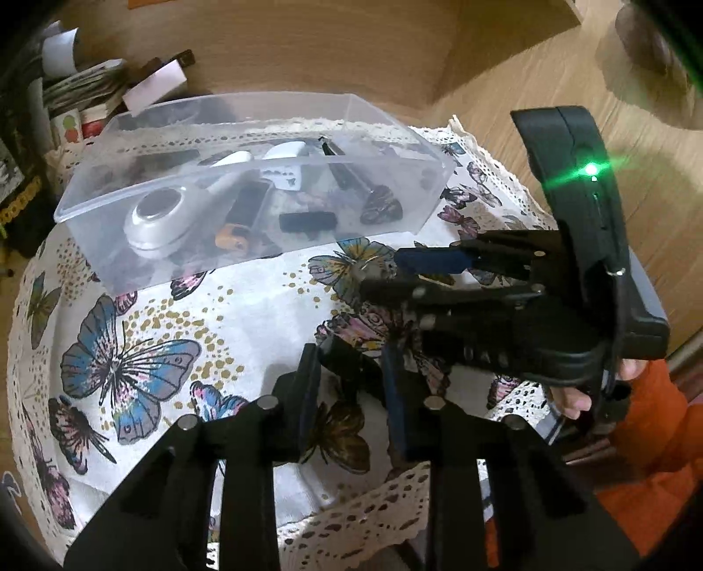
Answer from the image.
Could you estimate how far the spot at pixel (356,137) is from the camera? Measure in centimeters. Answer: approx. 26.5 cm
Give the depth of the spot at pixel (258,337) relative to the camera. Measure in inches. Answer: approx. 5.5 in
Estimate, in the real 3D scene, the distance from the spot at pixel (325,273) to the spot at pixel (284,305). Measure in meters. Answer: approx. 0.037 m
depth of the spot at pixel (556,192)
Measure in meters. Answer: approx. 0.064 m
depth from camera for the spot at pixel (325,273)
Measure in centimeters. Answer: approx. 17.8 cm
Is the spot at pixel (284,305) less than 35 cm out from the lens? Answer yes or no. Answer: yes
